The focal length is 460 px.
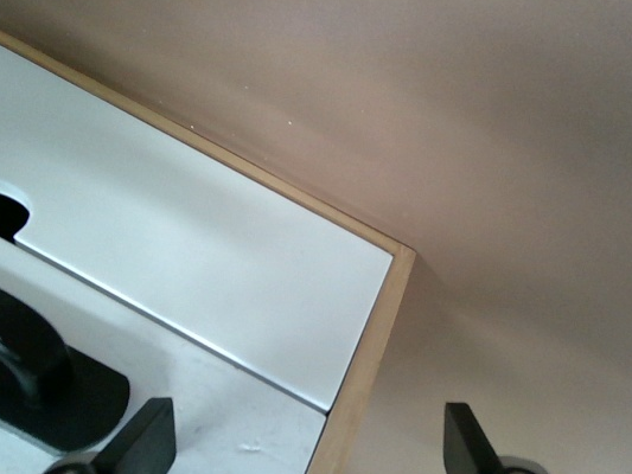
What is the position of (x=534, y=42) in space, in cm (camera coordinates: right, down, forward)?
(8.5, -7.6, 17.3)

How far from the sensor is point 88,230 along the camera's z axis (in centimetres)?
20.0

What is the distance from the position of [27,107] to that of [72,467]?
185 millimetres

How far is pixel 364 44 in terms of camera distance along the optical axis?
0.652 ft

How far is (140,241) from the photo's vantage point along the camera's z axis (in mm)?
205

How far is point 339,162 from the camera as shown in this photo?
23.8cm

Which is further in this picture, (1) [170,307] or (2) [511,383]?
(2) [511,383]

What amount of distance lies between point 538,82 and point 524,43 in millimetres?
17

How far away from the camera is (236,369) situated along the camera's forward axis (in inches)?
7.23

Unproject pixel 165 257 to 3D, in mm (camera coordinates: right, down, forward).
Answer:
(-65, 9, 204)

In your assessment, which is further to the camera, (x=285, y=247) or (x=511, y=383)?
(x=511, y=383)

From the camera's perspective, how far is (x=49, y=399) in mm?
156

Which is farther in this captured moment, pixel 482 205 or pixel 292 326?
pixel 482 205

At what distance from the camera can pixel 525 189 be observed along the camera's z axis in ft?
0.689

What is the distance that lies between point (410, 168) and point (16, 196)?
0.175 m

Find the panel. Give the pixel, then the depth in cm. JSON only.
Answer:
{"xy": [199, 456], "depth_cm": 16.2}

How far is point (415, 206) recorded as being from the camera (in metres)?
0.236

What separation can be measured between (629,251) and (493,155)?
0.265 feet
